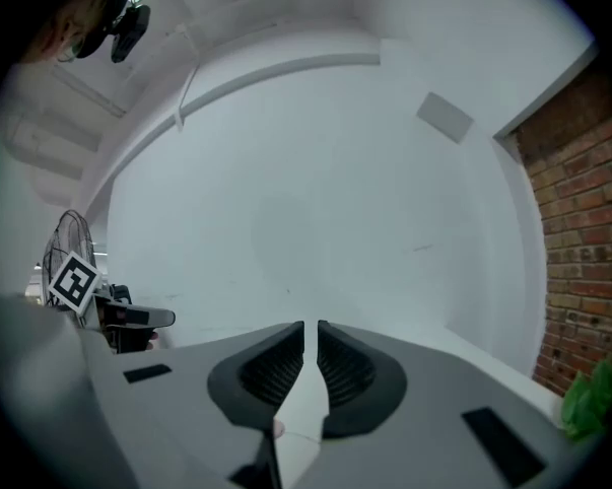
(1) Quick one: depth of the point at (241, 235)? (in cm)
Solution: 52.0
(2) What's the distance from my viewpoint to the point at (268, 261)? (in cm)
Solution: 49.8
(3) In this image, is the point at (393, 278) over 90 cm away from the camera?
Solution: No
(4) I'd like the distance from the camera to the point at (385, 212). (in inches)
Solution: 18.1
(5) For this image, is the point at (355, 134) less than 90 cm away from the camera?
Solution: Yes
